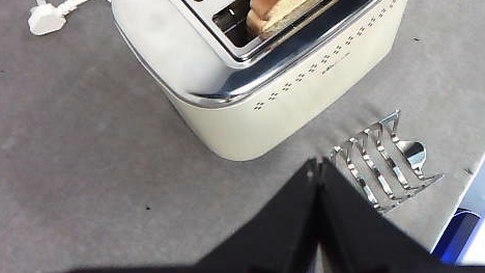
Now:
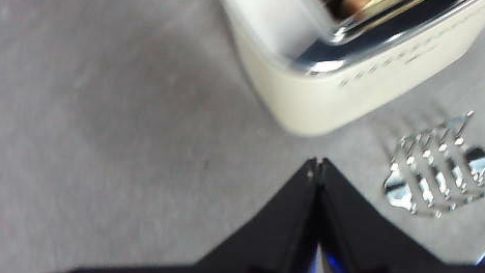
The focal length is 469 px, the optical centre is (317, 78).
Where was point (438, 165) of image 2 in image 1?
[379, 165]
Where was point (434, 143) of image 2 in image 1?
[372, 145]
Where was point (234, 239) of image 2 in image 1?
on the gripper
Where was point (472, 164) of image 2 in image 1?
[410, 159]
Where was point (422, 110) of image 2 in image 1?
[356, 114]
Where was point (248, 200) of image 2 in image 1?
[195, 234]
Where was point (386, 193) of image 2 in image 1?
hidden
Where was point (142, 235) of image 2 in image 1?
out of view
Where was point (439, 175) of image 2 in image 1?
[381, 176]
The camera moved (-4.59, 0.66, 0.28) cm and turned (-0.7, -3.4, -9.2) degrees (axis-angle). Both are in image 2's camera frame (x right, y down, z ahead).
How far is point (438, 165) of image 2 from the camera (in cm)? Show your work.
In image 1: (379, 165)
Lens distortion: small
Corrected for the turn = (379, 165) rotated by (0.7, 3.4, 9.2) degrees = (393, 171)
Shift in x = 393 - 438 = -45 px
Pixels from centre = 393 - 317 = 76 px
Depth = (focal length * move right - pixels from centre * move ahead) / shift = (469 * (-4.59) - 76 * 0.28) / (-45) = (-2152.71 - 21.28) / (-45) = -2173.99 / (-45) = 48.3 cm
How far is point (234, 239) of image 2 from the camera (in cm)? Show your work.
In image 1: it moves with the camera, so can't triangulate
Depth by eye ~ 8.7 cm
